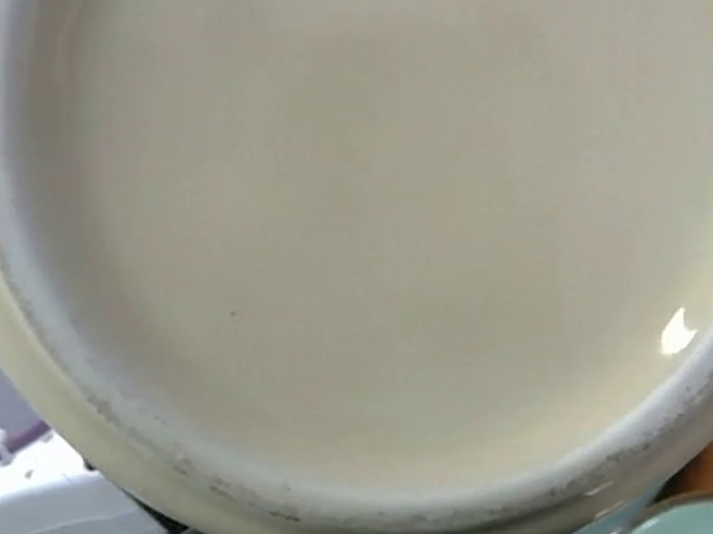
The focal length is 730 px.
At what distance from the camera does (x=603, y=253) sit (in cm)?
7.7

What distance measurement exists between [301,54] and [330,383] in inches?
1.33

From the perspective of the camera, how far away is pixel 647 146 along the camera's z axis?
7.7 cm

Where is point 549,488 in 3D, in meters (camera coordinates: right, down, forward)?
(0.019, 0.022, 0.070)

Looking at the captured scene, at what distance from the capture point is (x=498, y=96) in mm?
78

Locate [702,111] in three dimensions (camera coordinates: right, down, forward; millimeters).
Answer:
(37, -16, 77)

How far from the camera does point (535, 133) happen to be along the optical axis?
0.254 feet

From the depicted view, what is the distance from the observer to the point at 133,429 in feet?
0.22

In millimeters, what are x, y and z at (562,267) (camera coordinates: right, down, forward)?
(22, 0, 76)

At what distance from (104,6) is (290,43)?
0.02m

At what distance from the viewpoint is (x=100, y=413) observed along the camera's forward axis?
0.07 m

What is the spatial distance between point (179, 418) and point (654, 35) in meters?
0.06

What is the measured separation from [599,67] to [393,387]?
0.04 m

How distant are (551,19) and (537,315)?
0.102 feet

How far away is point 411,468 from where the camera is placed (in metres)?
0.07

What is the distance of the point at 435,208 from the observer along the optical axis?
0.250 ft

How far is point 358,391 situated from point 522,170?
29 millimetres

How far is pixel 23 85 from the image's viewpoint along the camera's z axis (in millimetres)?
74
